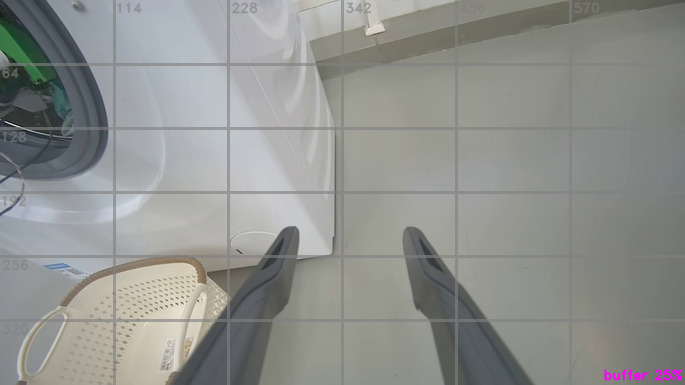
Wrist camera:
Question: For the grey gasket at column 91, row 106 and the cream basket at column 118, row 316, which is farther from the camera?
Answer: Checking the grey gasket at column 91, row 106 against the cream basket at column 118, row 316, the farther from the camera turns out to be the cream basket.

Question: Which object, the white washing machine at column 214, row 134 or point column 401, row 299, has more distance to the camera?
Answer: From the camera's viewpoint, the farther of the white washing machine at column 214, row 134 and point column 401, row 299 is point column 401, row 299.

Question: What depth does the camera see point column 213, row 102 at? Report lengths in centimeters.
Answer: Seen from the camera, point column 213, row 102 lies at a depth of 23 cm.

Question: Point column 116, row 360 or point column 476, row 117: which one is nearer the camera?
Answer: Of point column 116, row 360 and point column 476, row 117, the one in front from the camera's view is point column 116, row 360.

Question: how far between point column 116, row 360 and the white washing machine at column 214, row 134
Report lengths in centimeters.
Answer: The distance of point column 116, row 360 from the white washing machine at column 214, row 134 is about 47 cm.

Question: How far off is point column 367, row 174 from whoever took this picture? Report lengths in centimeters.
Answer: The camera depth at point column 367, row 174 is 57 cm.

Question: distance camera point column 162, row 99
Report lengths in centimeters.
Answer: Point column 162, row 99 appears at a camera distance of 23 cm.

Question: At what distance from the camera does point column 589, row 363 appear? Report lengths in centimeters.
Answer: The picture puts point column 589, row 363 at a depth of 29 cm.

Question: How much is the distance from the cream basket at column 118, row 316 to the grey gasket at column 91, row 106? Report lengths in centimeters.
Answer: The distance separating the cream basket at column 118, row 316 and the grey gasket at column 91, row 106 is roughly 40 cm.

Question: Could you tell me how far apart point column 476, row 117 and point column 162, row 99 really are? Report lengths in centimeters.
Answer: From point column 476, row 117 to point column 162, row 99 it is 59 cm.

